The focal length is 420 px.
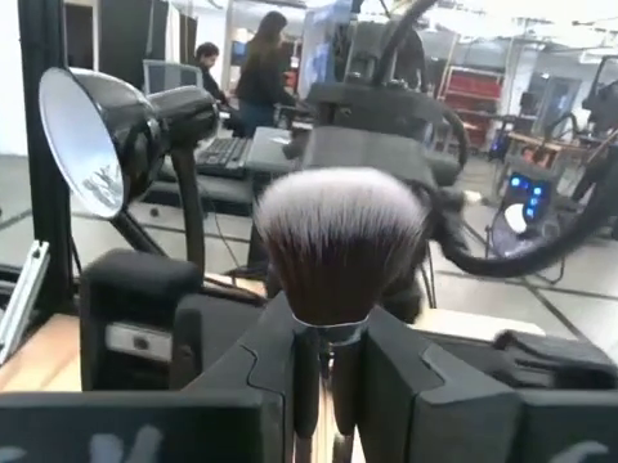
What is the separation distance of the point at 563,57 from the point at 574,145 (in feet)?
3.07

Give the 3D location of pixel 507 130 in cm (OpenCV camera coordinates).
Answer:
(208.0, -106.2, 453.9)

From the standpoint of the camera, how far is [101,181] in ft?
1.26

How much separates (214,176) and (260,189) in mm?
157

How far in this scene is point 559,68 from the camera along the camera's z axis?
4.32m

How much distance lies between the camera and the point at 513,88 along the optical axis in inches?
176.33

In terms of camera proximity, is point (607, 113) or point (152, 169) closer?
point (152, 169)

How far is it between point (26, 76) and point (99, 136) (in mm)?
190

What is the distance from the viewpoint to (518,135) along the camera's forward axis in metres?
4.45

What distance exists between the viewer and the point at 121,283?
149 millimetres

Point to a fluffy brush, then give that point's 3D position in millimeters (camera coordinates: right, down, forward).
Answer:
(339, 251), at (5, 4, 76)

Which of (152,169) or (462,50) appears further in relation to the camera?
(462,50)

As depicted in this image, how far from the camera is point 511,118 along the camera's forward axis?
14.916 feet

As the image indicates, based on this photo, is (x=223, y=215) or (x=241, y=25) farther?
(x=241, y=25)

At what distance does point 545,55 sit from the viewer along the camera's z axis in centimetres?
433.5

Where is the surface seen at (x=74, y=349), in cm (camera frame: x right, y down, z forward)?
(-28.9, 14.5, 49.1)

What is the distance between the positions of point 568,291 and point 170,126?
3326 millimetres

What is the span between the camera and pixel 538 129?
4500mm
